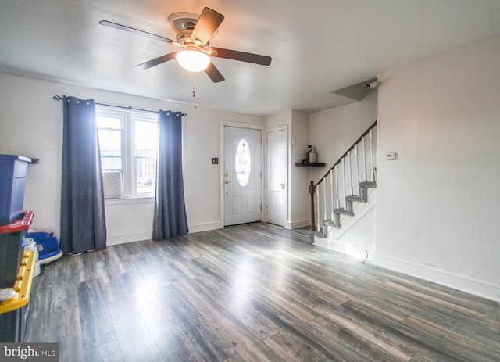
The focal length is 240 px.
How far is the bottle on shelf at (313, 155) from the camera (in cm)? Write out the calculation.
Endpoints: (312, 146), (312, 163)
Physical size ≈ 38.1 cm
Size in pixels = 163 - 146 = 17 px
Distance = focal length * physical size / size in pixels = 240 * 38.1 / 17 = 537.9 cm
